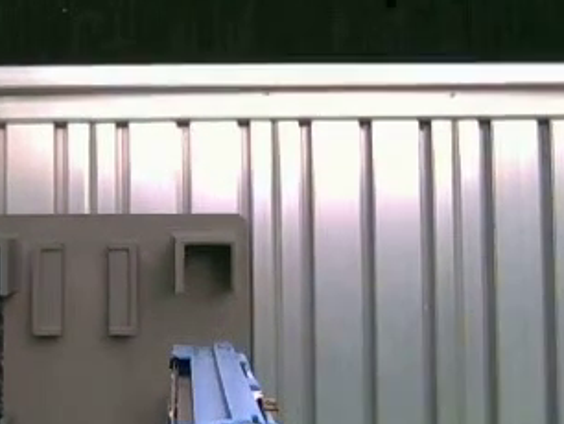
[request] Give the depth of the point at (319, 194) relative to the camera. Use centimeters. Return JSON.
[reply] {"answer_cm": 48.2}
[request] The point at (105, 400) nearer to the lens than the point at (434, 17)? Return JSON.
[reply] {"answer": true}
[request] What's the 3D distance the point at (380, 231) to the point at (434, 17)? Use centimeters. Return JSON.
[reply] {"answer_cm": 95.2}
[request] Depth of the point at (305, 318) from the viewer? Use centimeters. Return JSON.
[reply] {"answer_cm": 47.7}
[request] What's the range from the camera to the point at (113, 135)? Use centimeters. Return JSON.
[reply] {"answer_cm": 46.2}
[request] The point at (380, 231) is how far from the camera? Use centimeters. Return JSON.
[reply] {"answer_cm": 48.7}
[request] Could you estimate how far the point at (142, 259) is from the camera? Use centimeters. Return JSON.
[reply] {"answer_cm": 45.2}
